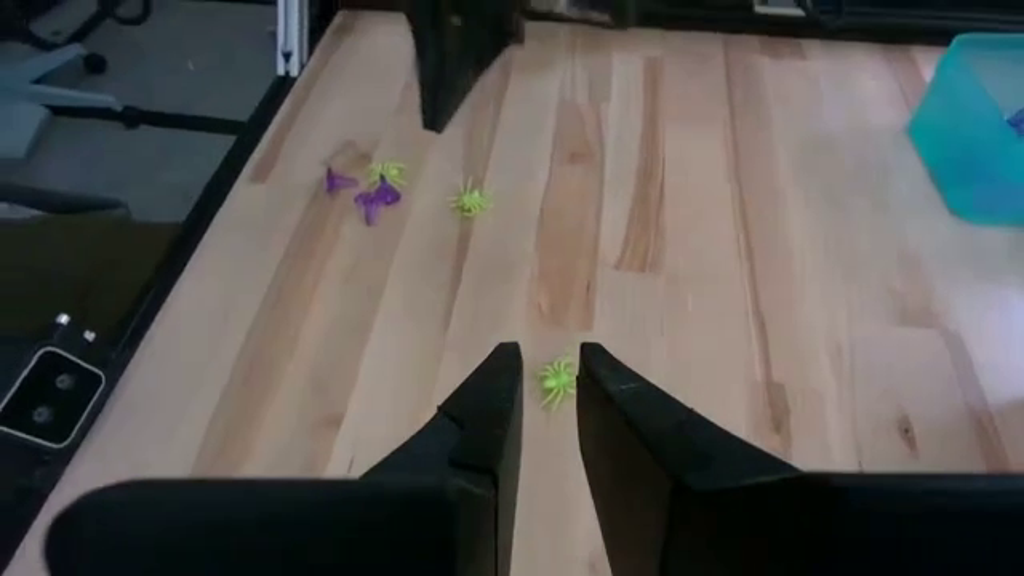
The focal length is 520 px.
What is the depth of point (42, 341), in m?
0.262
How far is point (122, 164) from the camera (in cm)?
162.3
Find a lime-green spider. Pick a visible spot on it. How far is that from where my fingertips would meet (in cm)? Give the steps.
Where the fingertips would meet: at (559, 374), depth ≈ 10.9 cm
Lime-green spider: at (556, 376), depth ≈ 29.8 cm
Ahead = object depth − fingertip depth = 29.8 − 10.9 = 18.9 cm
Right of the fingertips ≈ 1.6 cm
Down from the fingertips ≈ 3.4 cm
Distance = √(ahead² + right² + down²) = √(18.9² + 1.6² + 3.4²) = 19.3 cm
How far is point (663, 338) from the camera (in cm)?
31.0
